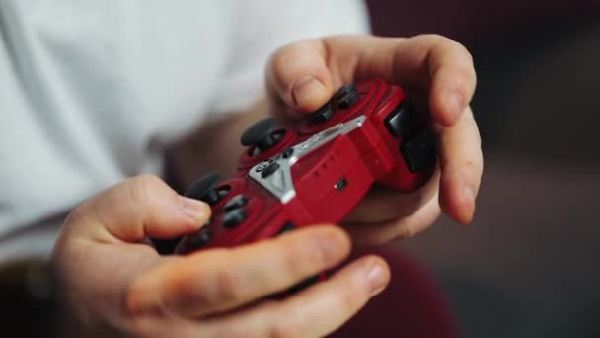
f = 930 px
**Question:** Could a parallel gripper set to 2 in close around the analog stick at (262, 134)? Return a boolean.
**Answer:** true

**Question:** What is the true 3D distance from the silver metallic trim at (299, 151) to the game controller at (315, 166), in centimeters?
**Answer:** 2.2

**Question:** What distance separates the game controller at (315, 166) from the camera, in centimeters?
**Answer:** 39.7

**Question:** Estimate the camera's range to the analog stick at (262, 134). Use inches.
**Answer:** 17.8

